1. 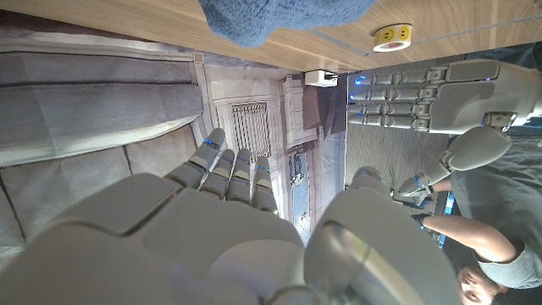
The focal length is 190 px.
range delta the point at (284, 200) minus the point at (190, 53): 298 mm
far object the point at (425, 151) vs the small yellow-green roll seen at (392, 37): The point at (425, 151)
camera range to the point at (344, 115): 999 mm
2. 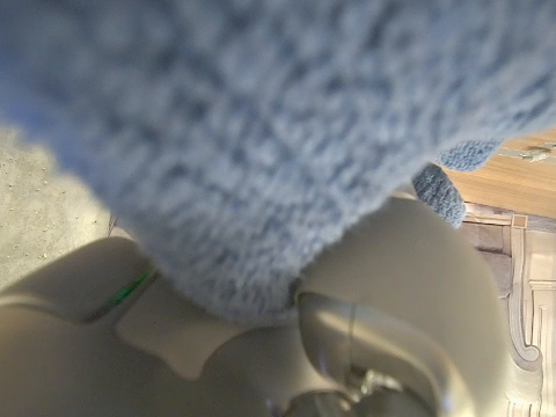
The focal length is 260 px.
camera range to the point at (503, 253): 489 mm
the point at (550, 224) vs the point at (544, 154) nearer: The point at (544, 154)
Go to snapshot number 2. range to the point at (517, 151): 248 mm
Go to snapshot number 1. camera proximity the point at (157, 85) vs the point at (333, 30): The point at (333, 30)
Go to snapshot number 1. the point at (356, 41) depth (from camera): 440 mm
